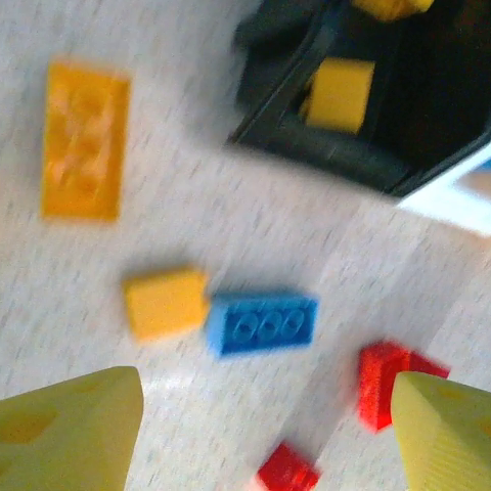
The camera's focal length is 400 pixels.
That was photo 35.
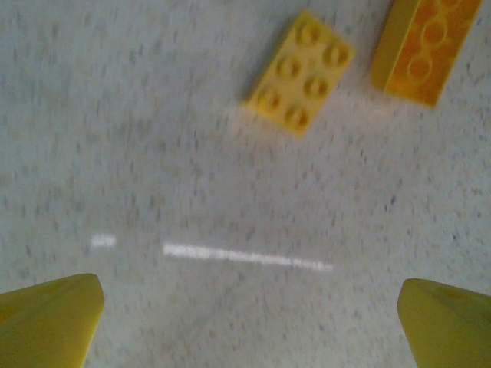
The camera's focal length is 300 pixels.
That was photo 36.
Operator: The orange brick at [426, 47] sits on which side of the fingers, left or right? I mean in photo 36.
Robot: Right, no doubt.
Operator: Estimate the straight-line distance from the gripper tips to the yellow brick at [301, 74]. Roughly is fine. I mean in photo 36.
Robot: Estimated at 10 cm.
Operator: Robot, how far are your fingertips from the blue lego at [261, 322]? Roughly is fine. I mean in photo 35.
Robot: Approximately 14 cm.
